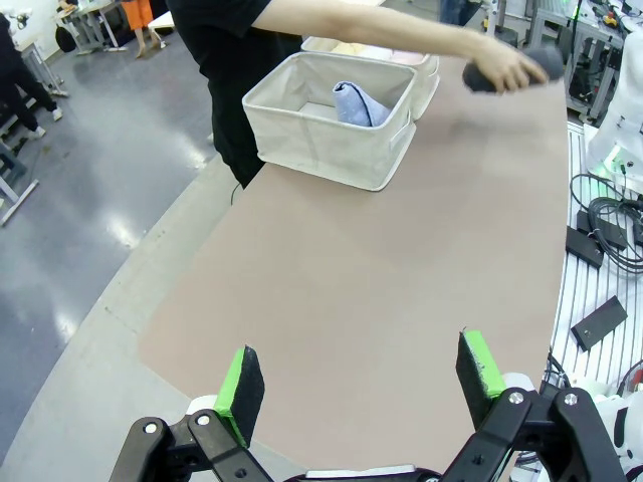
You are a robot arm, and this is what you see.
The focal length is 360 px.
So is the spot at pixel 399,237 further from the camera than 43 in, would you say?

No.

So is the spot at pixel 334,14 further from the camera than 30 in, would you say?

No.

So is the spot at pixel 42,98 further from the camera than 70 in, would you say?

Yes.

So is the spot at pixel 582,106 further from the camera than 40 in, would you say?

Yes.

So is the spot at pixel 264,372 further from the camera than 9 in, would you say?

Yes.

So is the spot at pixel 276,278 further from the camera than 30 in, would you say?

No.

